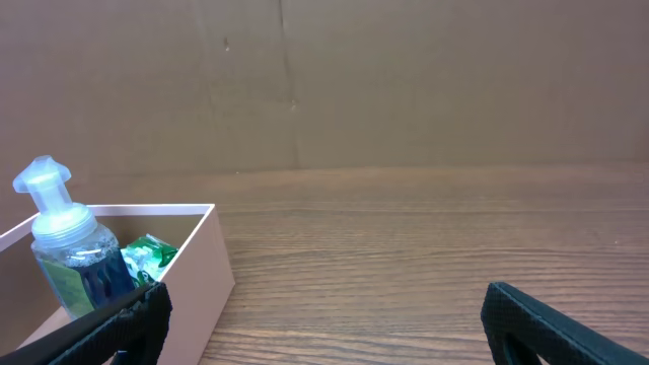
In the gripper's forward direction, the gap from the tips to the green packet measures 15.3 centimetres.
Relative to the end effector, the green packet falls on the left.
